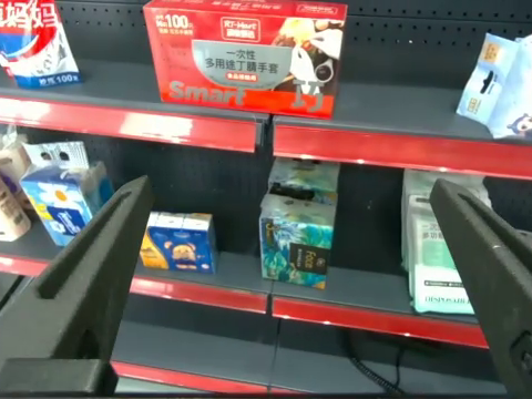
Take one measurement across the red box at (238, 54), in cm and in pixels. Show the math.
True size ≈ 23.3 cm
Opposite edges: (151, 49), (339, 61)
Size in the image = √((339 - 151)² + (61 - 49)²) = 188 px
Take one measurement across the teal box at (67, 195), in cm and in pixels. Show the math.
True size ≈ 15.6 cm
Opposite edges: (38, 213), (106, 173)
Size in the image = √((106 - 38)² + (213 - 173)²) = 79 px
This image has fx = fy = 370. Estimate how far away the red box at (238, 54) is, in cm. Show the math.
Depth = focal length · true size / size in the image = 370 · 23.3 / 188 = 45.9 cm
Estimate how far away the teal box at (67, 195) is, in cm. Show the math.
Depth = focal length · true size / size in the image = 370 · 15.6 / 79 = 73.1 cm
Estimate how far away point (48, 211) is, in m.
0.728
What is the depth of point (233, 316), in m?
1.067
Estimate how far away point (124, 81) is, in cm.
54.3
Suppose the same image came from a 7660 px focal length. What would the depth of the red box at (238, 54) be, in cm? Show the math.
Depth = focal length · true size / size in the image = 7660 · 23.3 / 188 = 949.4 cm
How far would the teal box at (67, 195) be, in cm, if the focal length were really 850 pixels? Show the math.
Depth = focal length · true size / size in the image = 850 · 15.6 / 79 = 167.8 cm
